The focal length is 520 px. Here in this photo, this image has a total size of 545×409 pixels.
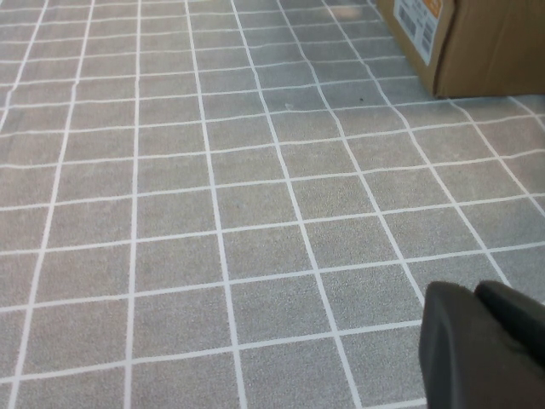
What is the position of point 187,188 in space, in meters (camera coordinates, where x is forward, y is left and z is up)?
(0.326, 0.052, 0.017)

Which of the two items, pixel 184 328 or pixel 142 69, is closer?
pixel 184 328

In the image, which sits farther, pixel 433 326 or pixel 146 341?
pixel 146 341

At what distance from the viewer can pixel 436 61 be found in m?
0.390

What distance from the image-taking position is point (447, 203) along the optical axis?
1.042ft

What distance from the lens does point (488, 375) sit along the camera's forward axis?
0.064 metres

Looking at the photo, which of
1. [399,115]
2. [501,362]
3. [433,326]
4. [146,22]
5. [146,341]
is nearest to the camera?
[501,362]

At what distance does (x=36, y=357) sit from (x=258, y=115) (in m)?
0.228

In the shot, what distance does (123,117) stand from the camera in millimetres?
385

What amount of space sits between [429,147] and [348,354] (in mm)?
178

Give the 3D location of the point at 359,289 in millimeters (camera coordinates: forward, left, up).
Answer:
(268, -47, -38)

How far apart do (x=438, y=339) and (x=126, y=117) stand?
331 mm

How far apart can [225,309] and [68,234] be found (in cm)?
10.6

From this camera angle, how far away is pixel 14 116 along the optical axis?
384 mm

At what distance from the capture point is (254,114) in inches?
15.31

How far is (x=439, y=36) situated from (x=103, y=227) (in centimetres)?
27.2

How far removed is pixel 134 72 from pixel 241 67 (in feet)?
0.292

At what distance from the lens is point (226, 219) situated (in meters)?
0.306

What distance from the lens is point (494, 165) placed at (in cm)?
34.5

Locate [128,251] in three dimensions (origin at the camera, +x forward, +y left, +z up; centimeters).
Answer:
(28.6, 7.8, -2.0)

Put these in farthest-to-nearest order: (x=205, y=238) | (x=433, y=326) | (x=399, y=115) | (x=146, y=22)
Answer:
(x=146, y=22) > (x=399, y=115) > (x=205, y=238) > (x=433, y=326)

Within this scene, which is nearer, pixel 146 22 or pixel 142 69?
pixel 142 69

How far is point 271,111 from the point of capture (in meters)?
0.393
